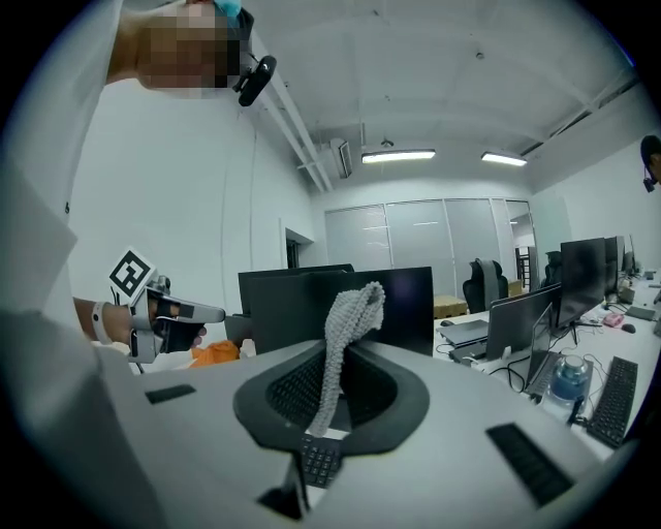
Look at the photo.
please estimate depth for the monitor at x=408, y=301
0.33 m
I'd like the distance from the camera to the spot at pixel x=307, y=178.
3.00 m
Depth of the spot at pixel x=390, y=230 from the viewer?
2.79 m
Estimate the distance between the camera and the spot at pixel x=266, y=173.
1.59 m
